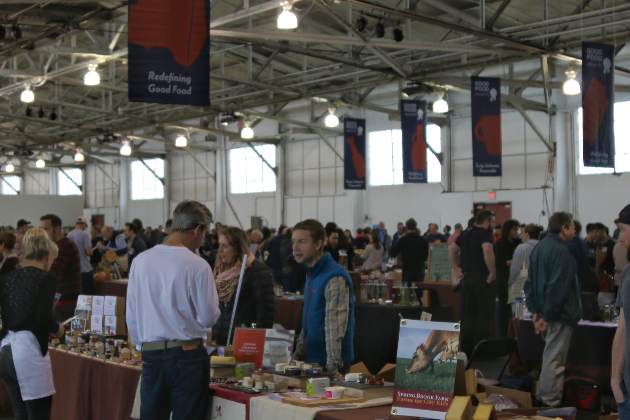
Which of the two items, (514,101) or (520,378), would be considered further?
(514,101)

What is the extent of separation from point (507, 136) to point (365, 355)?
14.3 meters

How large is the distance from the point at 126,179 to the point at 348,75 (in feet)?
58.9

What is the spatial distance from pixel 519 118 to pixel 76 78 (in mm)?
10974

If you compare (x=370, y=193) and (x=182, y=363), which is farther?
(x=370, y=193)

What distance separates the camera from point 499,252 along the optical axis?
9.18 meters

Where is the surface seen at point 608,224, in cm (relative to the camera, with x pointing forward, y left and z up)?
(1826, -605, -30)

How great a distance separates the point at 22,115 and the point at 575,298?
2088 cm

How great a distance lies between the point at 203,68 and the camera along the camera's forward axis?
5.73 m

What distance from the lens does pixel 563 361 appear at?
271 inches

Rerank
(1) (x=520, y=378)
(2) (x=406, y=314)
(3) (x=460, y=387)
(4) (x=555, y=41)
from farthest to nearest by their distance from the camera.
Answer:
(4) (x=555, y=41) > (2) (x=406, y=314) > (1) (x=520, y=378) > (3) (x=460, y=387)

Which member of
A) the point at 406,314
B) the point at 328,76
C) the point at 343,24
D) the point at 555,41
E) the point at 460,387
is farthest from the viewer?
the point at 328,76

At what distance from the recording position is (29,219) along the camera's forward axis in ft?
90.5

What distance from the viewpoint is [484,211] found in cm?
899

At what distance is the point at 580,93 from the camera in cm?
1325

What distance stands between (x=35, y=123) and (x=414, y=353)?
26159 mm

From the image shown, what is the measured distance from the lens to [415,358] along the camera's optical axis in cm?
360

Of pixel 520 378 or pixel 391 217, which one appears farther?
pixel 391 217

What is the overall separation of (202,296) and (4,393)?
3823 mm

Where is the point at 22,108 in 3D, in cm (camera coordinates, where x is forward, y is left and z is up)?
(2615, 891, 308)

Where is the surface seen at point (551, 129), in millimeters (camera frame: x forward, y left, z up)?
(19239, -5163, 1766)

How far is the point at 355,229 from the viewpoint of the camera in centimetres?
2389

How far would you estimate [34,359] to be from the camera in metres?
4.59
